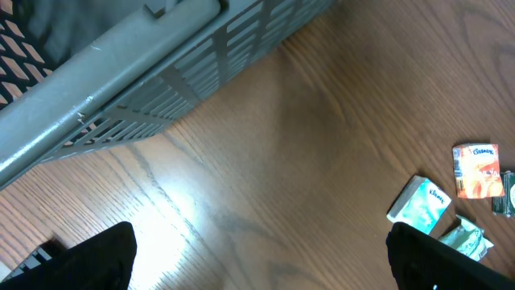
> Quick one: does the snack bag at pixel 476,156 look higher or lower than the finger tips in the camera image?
Higher.
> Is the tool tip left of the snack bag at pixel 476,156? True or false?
true
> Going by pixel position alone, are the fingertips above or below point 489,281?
Above.
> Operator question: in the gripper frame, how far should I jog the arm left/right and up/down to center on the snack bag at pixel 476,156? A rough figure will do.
Right by 0.30 m; down by 0.10 m.
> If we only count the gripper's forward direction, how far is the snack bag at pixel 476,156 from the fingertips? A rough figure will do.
Approximately 0.24 m.
